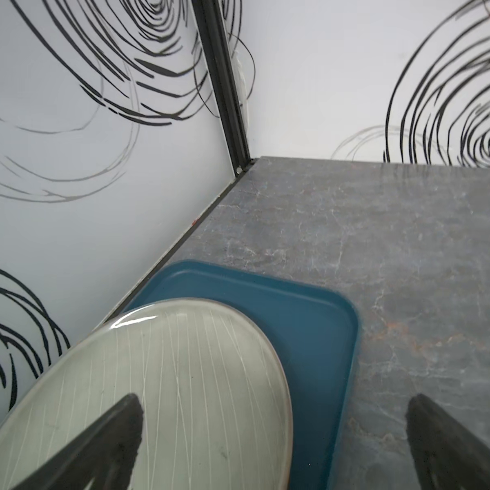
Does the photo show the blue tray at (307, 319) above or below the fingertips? above
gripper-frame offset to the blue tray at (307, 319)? right: 2.8 cm; down: 7.7 cm; forward: 13.0 cm
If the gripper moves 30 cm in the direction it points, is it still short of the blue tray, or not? no
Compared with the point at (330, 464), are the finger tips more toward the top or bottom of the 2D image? top
